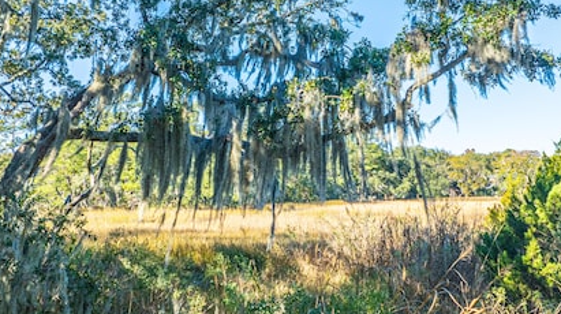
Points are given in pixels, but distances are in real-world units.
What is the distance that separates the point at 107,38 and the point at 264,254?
16.6ft

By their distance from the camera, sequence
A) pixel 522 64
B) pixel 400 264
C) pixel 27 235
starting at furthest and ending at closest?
1. pixel 400 264
2. pixel 522 64
3. pixel 27 235

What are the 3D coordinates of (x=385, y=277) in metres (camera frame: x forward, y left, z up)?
(5.84, -1.53, -1.74)

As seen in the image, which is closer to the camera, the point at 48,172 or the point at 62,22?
the point at 48,172

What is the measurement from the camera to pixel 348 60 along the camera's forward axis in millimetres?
5759

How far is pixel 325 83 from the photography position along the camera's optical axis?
525 cm

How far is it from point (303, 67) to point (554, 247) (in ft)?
14.6

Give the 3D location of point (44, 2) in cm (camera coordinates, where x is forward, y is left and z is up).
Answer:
(581, 328, 216)

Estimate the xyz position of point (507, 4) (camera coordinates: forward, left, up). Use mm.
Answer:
(4756, -2712, 1818)

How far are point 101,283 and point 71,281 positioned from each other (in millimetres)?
721

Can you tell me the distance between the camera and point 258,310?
4.54m

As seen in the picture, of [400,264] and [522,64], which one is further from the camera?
[400,264]

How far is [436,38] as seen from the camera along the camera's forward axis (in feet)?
16.4

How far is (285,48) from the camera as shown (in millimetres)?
6660

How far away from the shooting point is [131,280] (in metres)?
5.79

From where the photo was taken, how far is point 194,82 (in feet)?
15.8

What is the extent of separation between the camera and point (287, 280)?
680 cm

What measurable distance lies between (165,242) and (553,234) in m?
7.62

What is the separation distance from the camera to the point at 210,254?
8.41m

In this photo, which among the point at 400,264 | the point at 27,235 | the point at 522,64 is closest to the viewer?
the point at 27,235

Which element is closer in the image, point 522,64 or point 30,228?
point 30,228

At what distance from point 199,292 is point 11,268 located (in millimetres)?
2637

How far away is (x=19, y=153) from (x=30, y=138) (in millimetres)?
228
